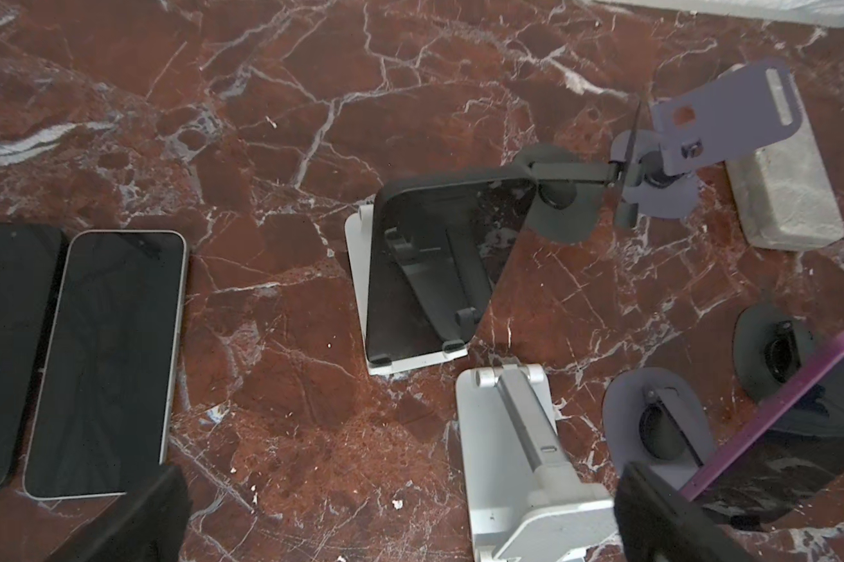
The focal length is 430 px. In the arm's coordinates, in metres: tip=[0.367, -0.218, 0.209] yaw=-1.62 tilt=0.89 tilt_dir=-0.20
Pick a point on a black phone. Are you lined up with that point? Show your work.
Black phone: at (106, 387)
Spot straight below the gripper: (343, 457)
Gap right in the picture ≈ -0.142 m
Gap up in the picture ≈ 0.036 m
Picture right, in the arm's axes = (cos(yaw), sin(yaw)) = (cos(-1.62), sin(-1.62)) = (-0.049, -0.999)
Picture up, in the arm's axes = (-sin(yaw), cos(yaw)) = (0.999, -0.049)
Move = gap right × picture right + gap up × picture up = -0.142 × (-0.049, -0.999) + 0.036 × (0.999, -0.049) = (0.043, 0.140) m
Target = tip + move = (0.367, -0.218) + (0.043, 0.140) = (0.410, -0.078) m
Length of the move = √(0.043² + 0.140²) = 0.146 m
Lined up (within 0.02 m)? 0.146 ≥ 0.02, so no
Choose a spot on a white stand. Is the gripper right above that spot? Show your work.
White stand: at (539, 516)
Spot straight below the gripper: (343, 457)
Gap right in the picture ≈ 0.080 m
Gap up in the picture ≈ -0.019 m
Picture right, in the arm's axes = (cos(yaw), sin(yaw)) = (cos(-1.62), sin(-1.62)) = (-0.049, -0.999)
Picture up, in the arm's axes = (-sin(yaw), cos(yaw)) = (0.999, -0.049)
Move = gap right × picture right + gap up × picture up = 0.080 × (-0.049, -0.999) + (-0.019) × (0.999, -0.049) = (-0.023, -0.079) m
Target = tip + move = (0.367, -0.218) + (-0.023, -0.079) = (0.344, -0.297) m
Length of the move = √((-0.023)² + (-0.079)²) = 0.082 m
Lined up (within 0.02 m)? 0.082 ≥ 0.02, so no
